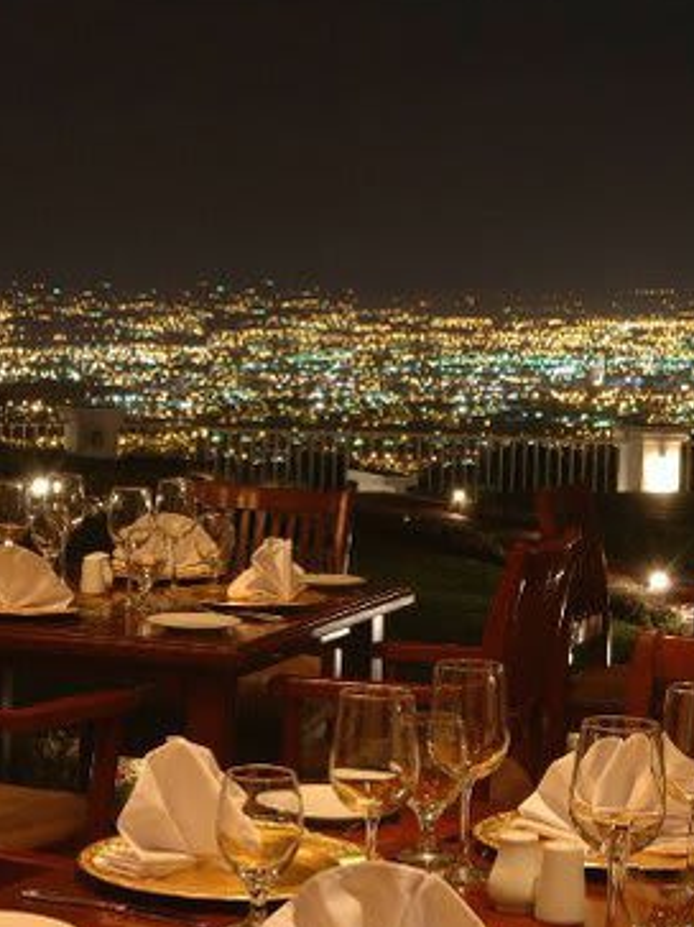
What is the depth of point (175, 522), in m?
5.137
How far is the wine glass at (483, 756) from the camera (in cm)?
211.5
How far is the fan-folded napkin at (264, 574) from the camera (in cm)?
468.8
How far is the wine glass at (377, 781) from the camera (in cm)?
201.8
